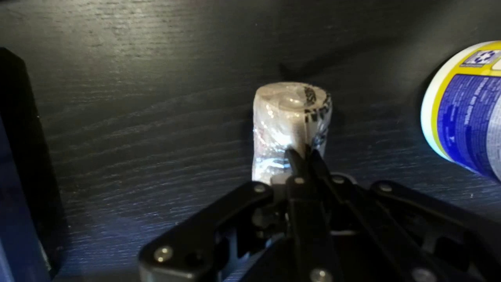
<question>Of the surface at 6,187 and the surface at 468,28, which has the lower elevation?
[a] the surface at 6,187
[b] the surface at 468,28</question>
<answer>b</answer>
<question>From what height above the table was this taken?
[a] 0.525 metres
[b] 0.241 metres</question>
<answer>b</answer>
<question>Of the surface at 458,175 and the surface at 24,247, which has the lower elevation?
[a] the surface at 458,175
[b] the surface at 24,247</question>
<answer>a</answer>
